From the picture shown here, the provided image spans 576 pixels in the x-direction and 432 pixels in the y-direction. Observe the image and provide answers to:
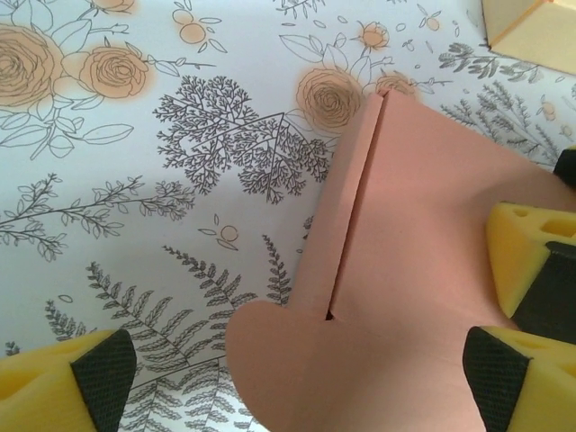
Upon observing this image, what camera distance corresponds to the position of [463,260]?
13.7 centimetres

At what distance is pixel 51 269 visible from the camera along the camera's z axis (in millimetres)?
135

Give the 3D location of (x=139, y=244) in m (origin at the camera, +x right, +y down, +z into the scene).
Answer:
(-0.063, 0.012, 0.146)

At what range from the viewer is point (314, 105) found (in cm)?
18.4

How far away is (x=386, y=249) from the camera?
0.423 ft

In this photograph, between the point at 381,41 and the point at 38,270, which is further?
the point at 381,41

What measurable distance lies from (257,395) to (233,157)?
10.3 centimetres

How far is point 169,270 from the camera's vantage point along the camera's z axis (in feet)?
0.48

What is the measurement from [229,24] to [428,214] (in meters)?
0.14

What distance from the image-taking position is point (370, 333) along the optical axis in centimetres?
12.0

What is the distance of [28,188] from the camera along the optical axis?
0.14 m

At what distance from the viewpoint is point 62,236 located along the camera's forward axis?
0.14 metres

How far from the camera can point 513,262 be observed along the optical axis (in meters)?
0.12

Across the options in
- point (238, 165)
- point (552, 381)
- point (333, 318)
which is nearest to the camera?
point (552, 381)

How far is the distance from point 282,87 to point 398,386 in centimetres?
14.5

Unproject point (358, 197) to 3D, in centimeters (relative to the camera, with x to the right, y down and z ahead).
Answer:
(2.5, -0.7, 13.3)

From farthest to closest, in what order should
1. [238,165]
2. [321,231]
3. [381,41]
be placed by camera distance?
1. [381,41]
2. [238,165]
3. [321,231]

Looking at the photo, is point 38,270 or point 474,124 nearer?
point 38,270

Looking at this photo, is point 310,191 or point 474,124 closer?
point 310,191

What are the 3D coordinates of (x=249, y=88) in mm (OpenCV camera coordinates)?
(-21, -64, 176)

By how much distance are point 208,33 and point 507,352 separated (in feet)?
0.59

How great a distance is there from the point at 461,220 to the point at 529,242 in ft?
0.10

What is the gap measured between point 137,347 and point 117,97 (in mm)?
108
